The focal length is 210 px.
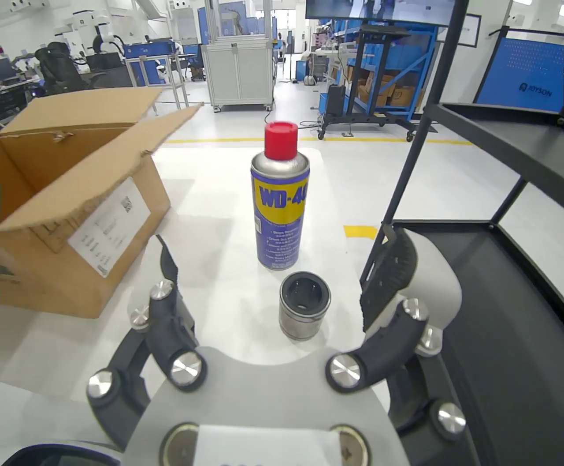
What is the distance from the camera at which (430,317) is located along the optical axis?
7.2 cm

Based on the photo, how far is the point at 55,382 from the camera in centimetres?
21.3

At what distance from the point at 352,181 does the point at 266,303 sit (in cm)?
159.5

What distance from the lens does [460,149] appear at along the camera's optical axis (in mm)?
2059

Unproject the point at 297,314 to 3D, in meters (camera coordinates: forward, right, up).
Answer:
(0.201, 0.024, -0.082)

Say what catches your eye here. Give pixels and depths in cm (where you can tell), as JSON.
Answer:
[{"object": "short metal cylinder", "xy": [305, 305], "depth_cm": 21.9}, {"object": "black metal shelf rack", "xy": [506, 246]}, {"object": "red cap", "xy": [281, 142], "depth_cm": 19.8}]

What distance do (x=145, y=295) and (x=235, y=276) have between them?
0.734 ft

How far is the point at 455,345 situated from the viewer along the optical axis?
0.392 meters

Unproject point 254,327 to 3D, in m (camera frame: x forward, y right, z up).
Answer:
(0.254, -0.020, -0.118)

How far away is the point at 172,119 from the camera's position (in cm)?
24.7

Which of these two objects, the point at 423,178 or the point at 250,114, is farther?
the point at 250,114

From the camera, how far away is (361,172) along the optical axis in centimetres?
175.8

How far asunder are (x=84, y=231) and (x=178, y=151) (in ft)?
1.409

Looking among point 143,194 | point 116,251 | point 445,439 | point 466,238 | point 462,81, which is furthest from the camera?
point 462,81

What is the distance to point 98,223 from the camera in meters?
0.258

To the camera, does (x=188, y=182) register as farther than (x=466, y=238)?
No

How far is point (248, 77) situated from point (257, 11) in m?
1.100

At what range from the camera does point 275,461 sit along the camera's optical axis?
0.042m
